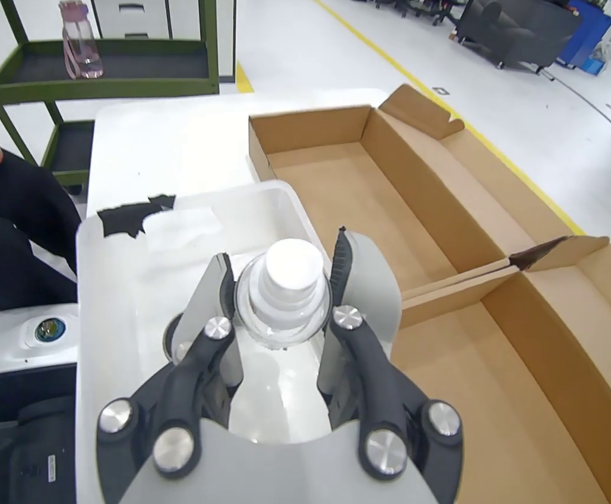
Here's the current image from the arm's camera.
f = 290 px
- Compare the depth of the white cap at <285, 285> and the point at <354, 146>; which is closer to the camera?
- the white cap at <285, 285>
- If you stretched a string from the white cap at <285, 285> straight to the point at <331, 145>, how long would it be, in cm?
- approximately 44.6cm
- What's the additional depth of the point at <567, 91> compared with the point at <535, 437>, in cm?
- approximately 238.1cm
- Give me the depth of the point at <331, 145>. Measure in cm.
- approximately 49.4cm
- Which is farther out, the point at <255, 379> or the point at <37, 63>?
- the point at <37, 63>
